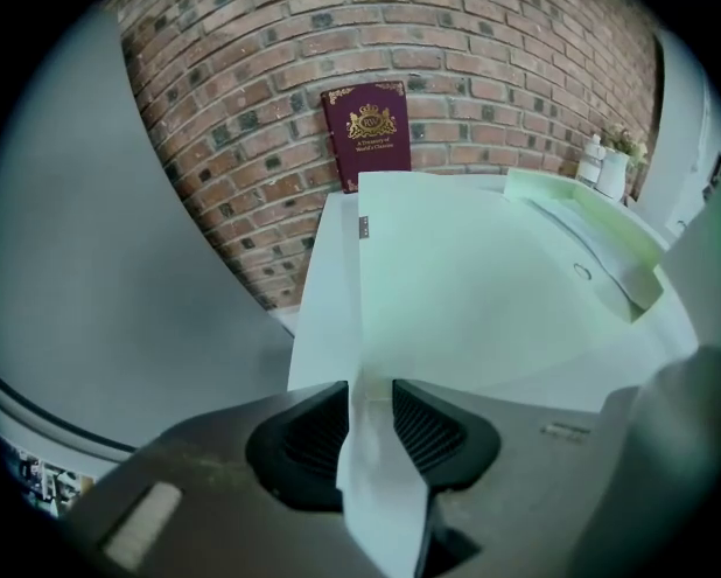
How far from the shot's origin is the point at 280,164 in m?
0.343

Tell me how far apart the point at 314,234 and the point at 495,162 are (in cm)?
55.6

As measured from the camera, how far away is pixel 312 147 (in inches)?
12.87

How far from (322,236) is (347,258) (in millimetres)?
78

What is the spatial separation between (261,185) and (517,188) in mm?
566

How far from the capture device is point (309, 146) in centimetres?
32.4

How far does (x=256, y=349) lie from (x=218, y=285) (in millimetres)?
241

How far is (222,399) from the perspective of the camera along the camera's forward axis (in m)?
0.342

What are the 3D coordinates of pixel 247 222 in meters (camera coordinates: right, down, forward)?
(-0.317, -0.188, 0.434)

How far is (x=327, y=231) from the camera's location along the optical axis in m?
0.275

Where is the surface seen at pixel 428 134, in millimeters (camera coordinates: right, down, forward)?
(155, -360, 316)

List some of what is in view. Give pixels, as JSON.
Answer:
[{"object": "cover", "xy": [477, 281]}]

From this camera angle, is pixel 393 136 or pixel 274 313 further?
pixel 274 313

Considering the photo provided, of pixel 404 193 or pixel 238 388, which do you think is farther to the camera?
pixel 238 388

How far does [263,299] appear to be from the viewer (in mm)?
669

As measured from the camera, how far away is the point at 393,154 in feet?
1.028

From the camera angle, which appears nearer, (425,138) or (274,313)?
(425,138)

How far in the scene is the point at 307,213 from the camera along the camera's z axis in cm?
44.1
